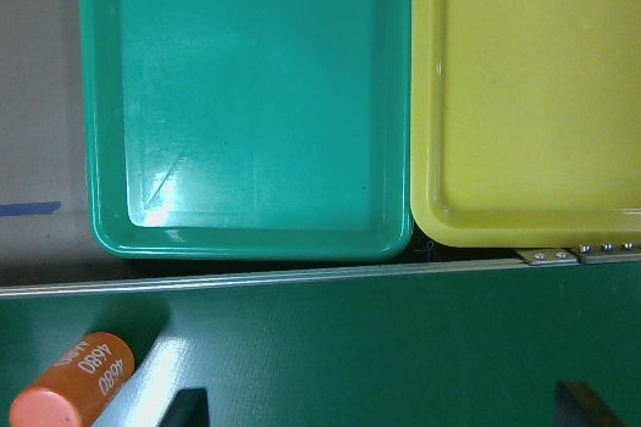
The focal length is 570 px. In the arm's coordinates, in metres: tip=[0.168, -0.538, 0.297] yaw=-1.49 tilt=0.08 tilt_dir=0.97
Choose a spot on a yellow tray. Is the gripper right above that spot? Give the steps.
Yellow tray: pixel (568, 25)
Spot straight below the gripper: (375, 246)
Gap right in the image ≈ 0.149 m
Gap up in the image ≈ 0.165 m
Image right, in the arm's axes = (cos(yaw), sin(yaw)) = (cos(-1.49), sin(-1.49)) = (0.081, -0.997)
Image up, in the arm's axes = (-sin(yaw), cos(yaw)) = (0.997, 0.081)
Move = gap right · image right + gap up · image up = 0.149 · (0.081, -0.997) + 0.165 · (0.997, 0.081) = (0.177, -0.135) m
New position = tip + move = (0.168, -0.538) + (0.177, -0.135) = (0.345, -0.673) m
Length of the move = √(0.177² + (-0.135)²) = 0.223 m
Lined up (within 0.02 m)? 0.223 ≥ 0.02, so no
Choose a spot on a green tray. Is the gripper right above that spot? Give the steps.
Green tray: pixel (244, 22)
Spot straight below the gripper: (375, 246)
Gap right in the image ≈ -0.098 m
Gap up in the image ≈ 0.174 m
Image right, in the arm's axes = (cos(yaw), sin(yaw)) = (cos(-1.49), sin(-1.49)) = (0.081, -0.997)
Image up, in the arm's axes = (-sin(yaw), cos(yaw)) = (0.997, 0.081)
Move = gap right · image right + gap up · image up = -0.098 · (0.081, -0.997) + 0.174 · (0.997, 0.081) = (0.166, 0.112) m
New position = tip + move = (0.168, -0.538) + (0.166, 0.112) = (0.334, -0.426) m
Length of the move = √(0.166² + 0.112²) = 0.200 m
Lined up (within 0.02 m)? 0.200 ≥ 0.02, so no
